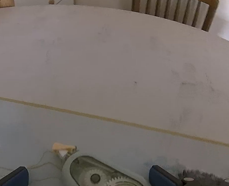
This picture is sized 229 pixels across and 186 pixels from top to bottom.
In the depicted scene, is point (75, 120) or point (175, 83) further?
point (175, 83)

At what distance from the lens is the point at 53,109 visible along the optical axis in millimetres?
192

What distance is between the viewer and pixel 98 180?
0.425 feet

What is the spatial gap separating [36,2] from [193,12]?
0.78 metres

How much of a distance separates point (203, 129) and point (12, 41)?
1.057ft

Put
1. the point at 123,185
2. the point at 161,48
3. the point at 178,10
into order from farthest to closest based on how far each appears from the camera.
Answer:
the point at 178,10 > the point at 161,48 > the point at 123,185

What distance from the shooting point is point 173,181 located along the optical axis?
0.346ft

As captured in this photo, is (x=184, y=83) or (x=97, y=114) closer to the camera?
(x=97, y=114)

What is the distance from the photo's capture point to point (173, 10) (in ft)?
3.06

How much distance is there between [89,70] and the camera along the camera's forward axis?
24.2cm

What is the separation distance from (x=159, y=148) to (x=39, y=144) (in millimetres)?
116

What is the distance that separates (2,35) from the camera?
1.005 feet

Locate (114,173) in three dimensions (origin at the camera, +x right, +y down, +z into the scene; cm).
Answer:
(0.1, 6.1, 13.4)

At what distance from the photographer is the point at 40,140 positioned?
0.538ft

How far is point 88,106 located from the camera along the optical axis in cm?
20.0

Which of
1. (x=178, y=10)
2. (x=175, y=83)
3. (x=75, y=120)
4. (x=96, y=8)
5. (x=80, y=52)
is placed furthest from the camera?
(x=178, y=10)

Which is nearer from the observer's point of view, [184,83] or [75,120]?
[75,120]

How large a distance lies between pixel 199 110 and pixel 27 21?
1.174 feet

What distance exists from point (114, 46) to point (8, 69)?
0.16 metres

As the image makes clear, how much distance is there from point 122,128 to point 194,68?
16.7cm

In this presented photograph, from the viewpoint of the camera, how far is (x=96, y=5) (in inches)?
40.54

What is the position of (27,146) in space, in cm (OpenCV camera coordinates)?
(-8.2, 4.9, 15.8)

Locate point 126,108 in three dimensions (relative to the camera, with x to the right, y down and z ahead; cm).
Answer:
(1.3, 1.6, 20.3)
